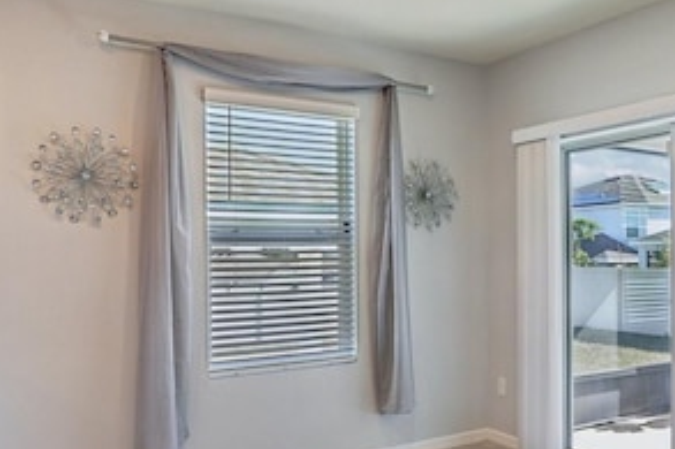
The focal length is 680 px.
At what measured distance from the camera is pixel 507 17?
376 centimetres

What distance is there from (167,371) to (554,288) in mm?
2273

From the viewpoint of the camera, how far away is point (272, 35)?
4040 mm

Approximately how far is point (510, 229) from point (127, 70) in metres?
2.49

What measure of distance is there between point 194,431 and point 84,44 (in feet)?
6.72

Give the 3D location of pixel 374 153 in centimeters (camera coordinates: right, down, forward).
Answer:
(26, -44, 427)

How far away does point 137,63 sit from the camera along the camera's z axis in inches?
146

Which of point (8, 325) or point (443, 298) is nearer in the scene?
point (8, 325)

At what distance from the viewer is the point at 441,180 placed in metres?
4.51

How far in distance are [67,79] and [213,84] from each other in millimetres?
695

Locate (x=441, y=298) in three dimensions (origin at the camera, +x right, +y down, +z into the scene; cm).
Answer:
(72, 50, 449)

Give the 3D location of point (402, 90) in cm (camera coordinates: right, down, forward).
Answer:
(44, -85, 439)

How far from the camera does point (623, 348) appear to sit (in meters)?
3.85

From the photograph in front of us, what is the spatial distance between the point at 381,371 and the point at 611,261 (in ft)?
5.14

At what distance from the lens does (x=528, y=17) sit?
12.3 feet

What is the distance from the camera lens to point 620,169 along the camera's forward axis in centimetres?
386

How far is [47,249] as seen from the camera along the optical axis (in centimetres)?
349

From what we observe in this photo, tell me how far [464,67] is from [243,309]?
2244 mm

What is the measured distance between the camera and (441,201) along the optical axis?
4.50m

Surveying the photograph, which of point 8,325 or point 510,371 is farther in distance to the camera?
point 510,371

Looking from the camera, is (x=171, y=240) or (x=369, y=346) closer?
(x=171, y=240)
